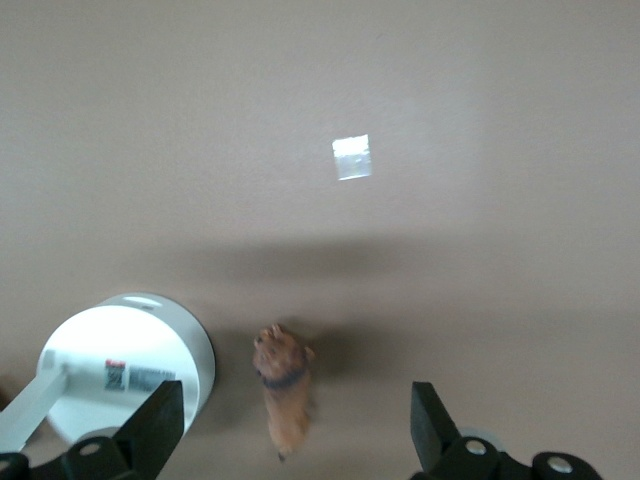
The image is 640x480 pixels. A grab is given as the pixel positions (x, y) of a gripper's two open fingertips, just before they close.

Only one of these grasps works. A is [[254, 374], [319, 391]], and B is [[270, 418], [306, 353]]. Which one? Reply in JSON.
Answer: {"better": "A", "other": "too_narrow"}

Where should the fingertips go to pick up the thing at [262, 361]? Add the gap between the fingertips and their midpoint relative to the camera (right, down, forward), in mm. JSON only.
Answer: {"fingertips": [[251, 388], [325, 384]], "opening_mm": 51, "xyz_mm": [-24, 97, 264]}

